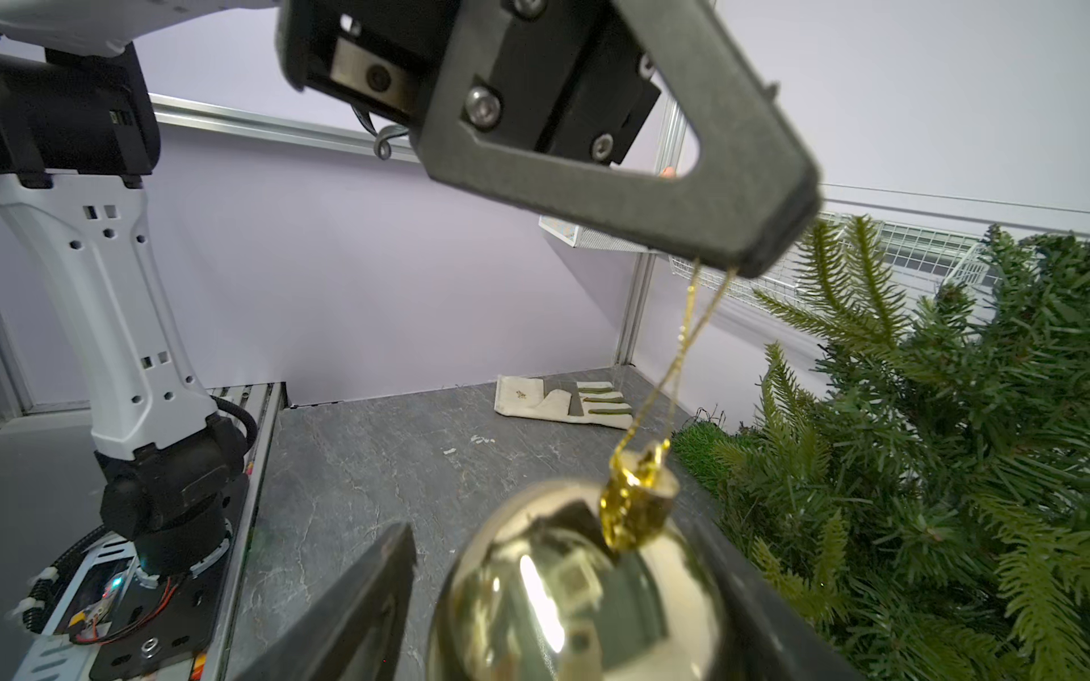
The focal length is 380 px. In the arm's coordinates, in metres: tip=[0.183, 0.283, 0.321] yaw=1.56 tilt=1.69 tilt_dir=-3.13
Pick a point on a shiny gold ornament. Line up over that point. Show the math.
Shiny gold ornament: pixel (578, 577)
Going straight down, the gripper lands at: (550, 548)
Offset right in the image ≈ 0.003 m
Offset up in the image ≈ -0.022 m
Image right, in the arm's axes = (cos(yaw), sin(yaw)) = (cos(1.56), sin(1.56)) = (0.011, 1.000)
Image up, in the arm's axes = (-sin(yaw), cos(yaw)) = (-1.000, 0.011)
Move = offset right × image right + offset up × image up = 0.003 × (0.011, 1.000) + (-0.022) × (-1.000, 0.011) = (0.022, 0.003) m
Target = tip + move = (0.183, 0.283) + (0.022, 0.003) = (0.205, 0.286) m
Length of the move = √(0.022² + 0.003²) = 0.022 m
Lined up before the move (within 0.02 m)? 0.022 ≥ 0.02, so no
